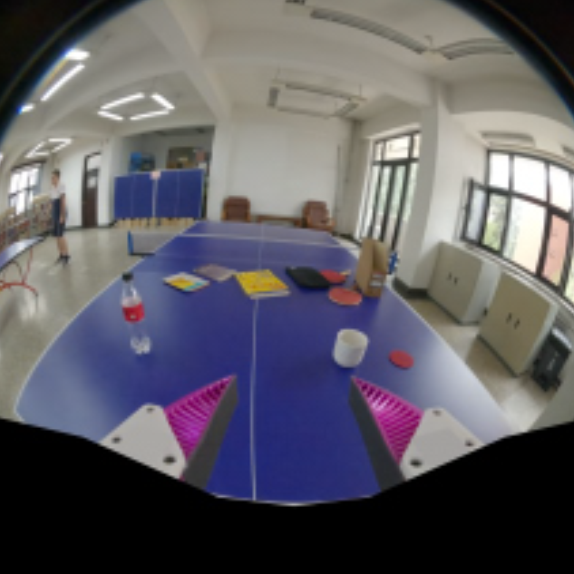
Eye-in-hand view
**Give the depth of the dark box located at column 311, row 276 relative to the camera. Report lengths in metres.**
It's 1.307 m away.

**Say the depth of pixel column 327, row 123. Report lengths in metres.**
Depth: 5.471 m.

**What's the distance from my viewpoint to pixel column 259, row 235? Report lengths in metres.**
2.229 m from the camera.

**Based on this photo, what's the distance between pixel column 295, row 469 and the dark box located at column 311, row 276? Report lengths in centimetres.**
Roughly 104.2 cm.

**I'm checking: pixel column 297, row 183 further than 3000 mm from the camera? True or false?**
true

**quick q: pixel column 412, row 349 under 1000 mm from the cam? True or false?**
true

